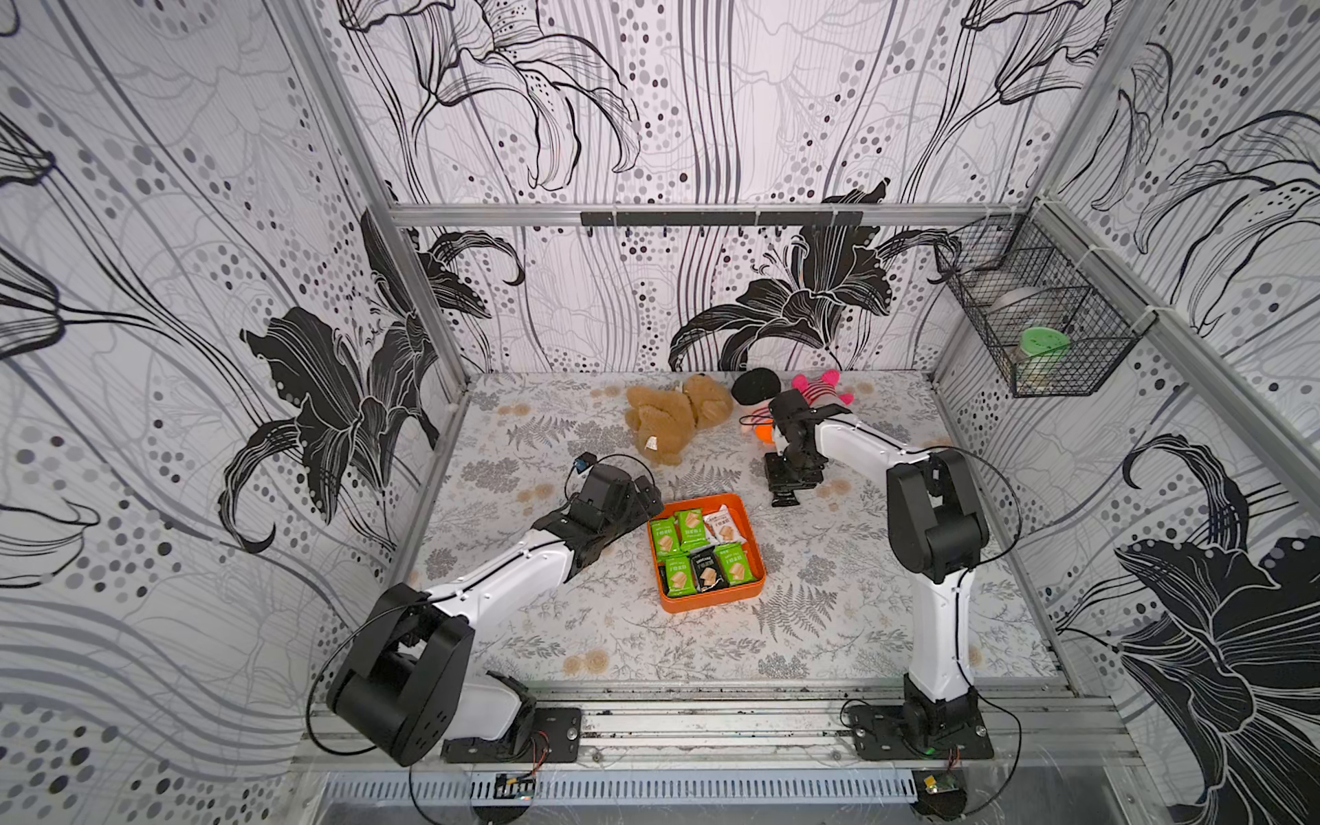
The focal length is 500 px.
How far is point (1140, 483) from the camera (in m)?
0.736
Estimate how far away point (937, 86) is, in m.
0.800
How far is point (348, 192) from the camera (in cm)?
85.1
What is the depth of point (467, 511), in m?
1.005
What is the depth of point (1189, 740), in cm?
66.4
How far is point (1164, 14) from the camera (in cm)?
70.4
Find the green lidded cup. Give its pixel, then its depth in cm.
(1039, 369), 83.3 cm
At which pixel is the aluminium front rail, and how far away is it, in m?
(703, 722), 0.764 m
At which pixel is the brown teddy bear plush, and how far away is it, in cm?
(666, 423), 101.3 cm
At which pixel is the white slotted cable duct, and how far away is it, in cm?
(414, 788), 71.8 cm
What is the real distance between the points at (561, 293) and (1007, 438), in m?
0.986
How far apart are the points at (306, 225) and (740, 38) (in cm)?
70.6
